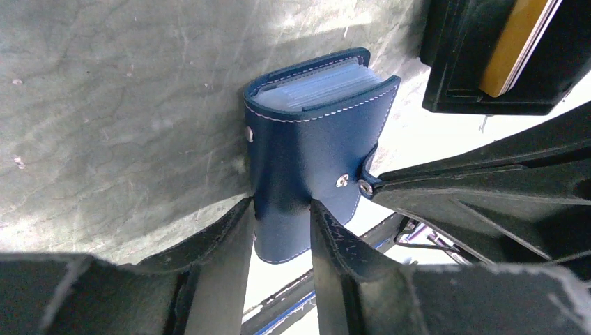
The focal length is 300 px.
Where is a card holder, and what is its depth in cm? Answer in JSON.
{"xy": [306, 139], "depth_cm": 11.5}
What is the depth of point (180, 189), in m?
0.128
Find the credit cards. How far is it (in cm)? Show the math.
Position in the image: (513, 45)
Endpoints: (501, 34), (532, 51)
Size in the image = sqrt((532 - 501)^2 + (51 - 34)^2) = 35 px
Physical size: about 1.7 cm
Distance from the camera = focal length * physical size / size in the image = 300 * 1.7 / 35 = 14.6 cm
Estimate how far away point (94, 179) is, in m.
0.100
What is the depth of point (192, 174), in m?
0.128
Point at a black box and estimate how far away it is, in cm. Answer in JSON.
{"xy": [487, 98], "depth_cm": 16.9}
